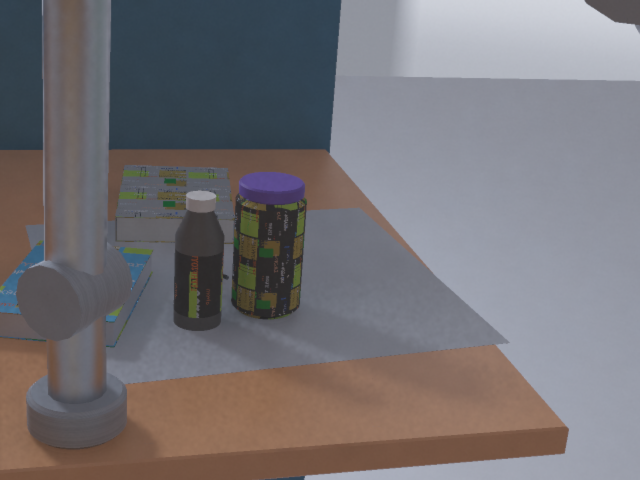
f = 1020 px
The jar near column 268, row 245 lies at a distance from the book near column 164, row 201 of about 312 mm.
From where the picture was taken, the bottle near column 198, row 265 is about 1036 mm away.
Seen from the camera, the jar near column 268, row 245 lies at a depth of 1063 mm.
